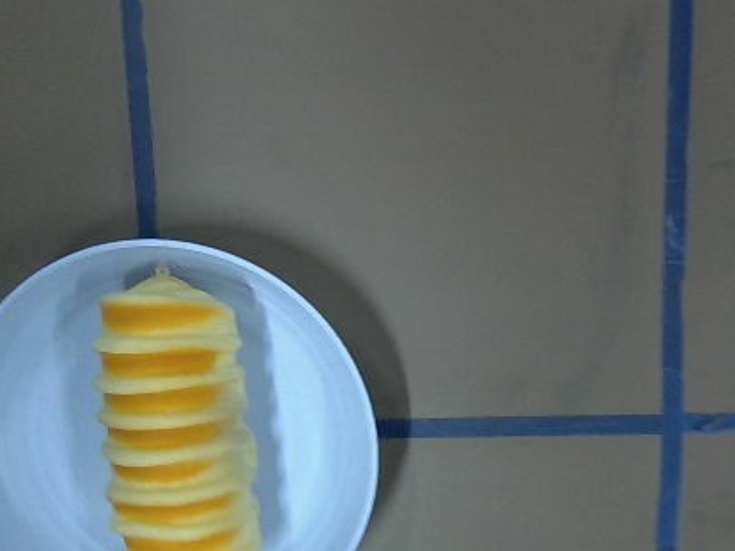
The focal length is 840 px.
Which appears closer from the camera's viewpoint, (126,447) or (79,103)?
(126,447)

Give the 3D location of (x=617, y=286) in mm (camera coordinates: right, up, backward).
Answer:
(116, -5, -381)

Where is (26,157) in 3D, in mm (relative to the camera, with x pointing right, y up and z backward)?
(-160, 55, -407)

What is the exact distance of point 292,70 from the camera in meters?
0.387

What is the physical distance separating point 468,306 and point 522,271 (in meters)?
0.030

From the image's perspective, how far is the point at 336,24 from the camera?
0.382 metres

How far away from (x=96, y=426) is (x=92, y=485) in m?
0.032

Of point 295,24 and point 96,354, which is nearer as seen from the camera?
point 295,24

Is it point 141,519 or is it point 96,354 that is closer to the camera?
point 141,519

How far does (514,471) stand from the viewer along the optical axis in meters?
0.399

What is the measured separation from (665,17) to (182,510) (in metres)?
0.303

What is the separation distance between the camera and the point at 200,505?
1.214 ft

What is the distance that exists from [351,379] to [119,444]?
0.347 feet

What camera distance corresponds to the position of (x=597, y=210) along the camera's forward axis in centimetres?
37.8

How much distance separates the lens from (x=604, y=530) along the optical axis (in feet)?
1.302

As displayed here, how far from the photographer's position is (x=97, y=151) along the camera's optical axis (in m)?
0.403

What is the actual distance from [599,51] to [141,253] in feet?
0.733

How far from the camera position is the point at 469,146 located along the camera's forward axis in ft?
1.252

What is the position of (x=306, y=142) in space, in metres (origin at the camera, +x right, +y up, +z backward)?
(-0.028, 0.061, -0.390)

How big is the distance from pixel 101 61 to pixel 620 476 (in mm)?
311

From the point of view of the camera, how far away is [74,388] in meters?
0.418
